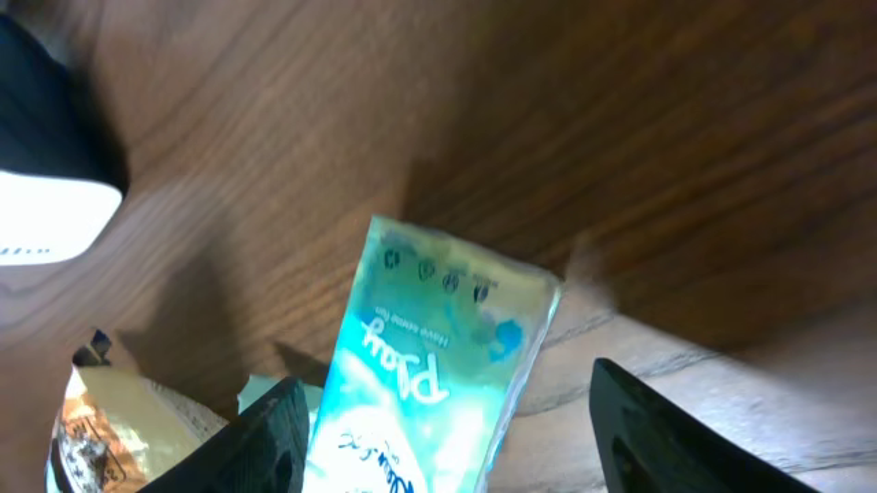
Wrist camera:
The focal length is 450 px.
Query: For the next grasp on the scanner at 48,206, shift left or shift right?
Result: left
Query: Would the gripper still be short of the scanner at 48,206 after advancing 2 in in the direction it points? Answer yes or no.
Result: yes
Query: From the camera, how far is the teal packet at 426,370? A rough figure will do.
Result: about 4 in
